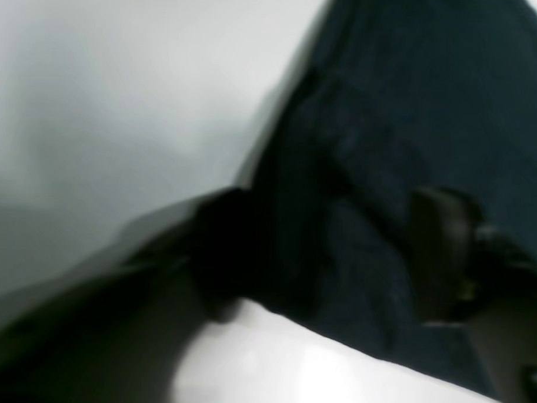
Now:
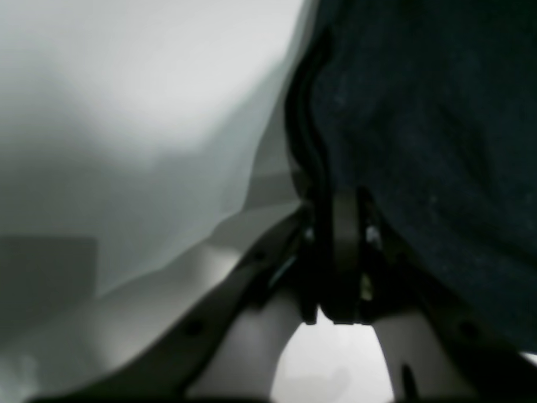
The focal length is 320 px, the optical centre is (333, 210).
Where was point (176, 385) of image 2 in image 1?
on the gripper
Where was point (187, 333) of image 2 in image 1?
on the gripper
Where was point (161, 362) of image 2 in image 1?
on the gripper
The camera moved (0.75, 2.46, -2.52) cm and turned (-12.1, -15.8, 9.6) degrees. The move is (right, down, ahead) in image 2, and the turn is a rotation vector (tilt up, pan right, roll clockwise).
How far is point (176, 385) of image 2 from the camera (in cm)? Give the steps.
In image 1: it moves with the camera, so can't triangulate
Estimated depth ≈ 5.0 cm
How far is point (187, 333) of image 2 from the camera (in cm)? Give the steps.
In image 1: it moves with the camera, so can't triangulate
Estimated depth ≈ 6.1 cm
